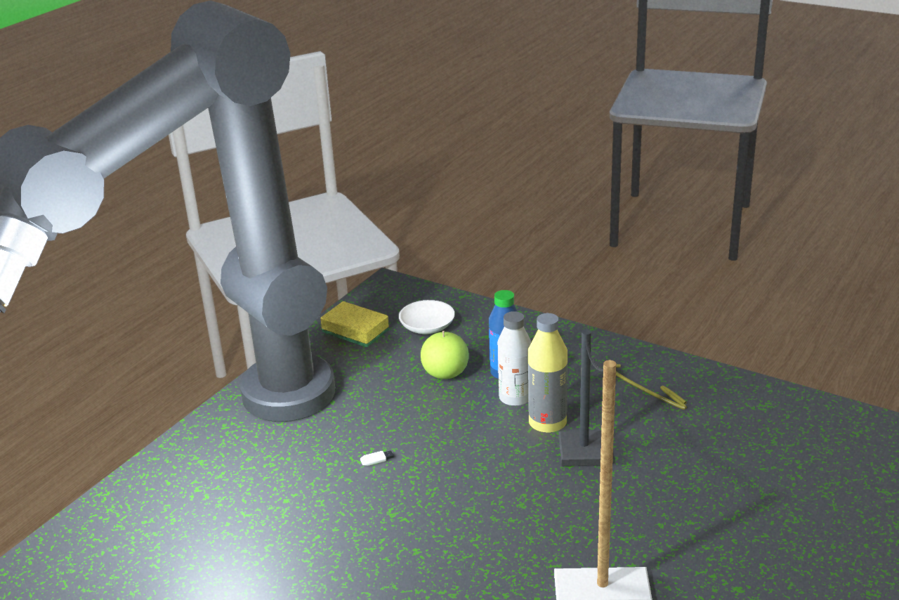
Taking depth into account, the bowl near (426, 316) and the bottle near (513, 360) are 1 foot apart.
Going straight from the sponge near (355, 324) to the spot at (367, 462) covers 1 foot.
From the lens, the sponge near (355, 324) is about 6 feet away.
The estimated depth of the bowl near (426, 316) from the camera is 6 feet.
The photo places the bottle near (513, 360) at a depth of 6 feet.
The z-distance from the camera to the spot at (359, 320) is 6 feet.
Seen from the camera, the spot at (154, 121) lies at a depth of 5 feet.
